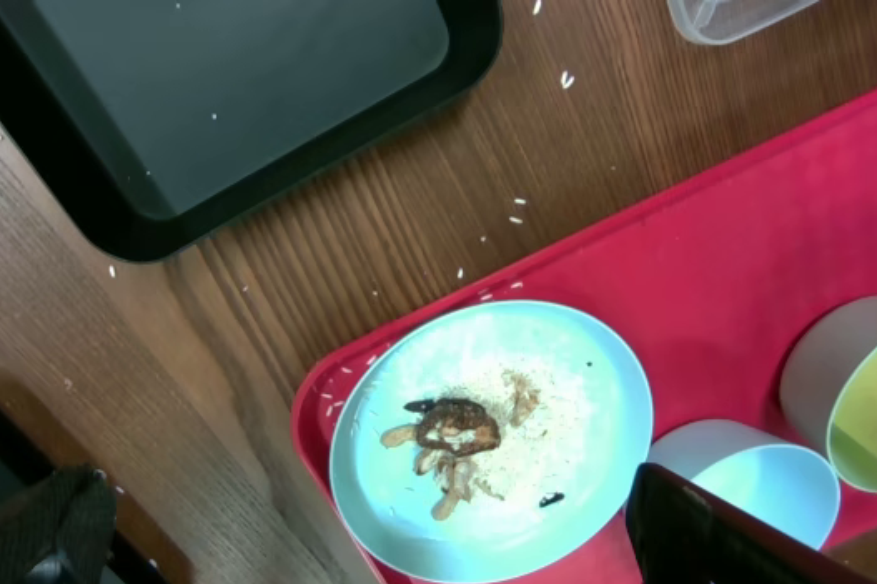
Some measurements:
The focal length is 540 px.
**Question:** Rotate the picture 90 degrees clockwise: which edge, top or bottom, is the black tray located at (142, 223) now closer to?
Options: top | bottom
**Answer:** top

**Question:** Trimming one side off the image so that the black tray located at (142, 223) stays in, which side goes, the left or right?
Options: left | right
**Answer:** right

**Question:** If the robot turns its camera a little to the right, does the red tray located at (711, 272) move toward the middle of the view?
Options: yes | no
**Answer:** yes

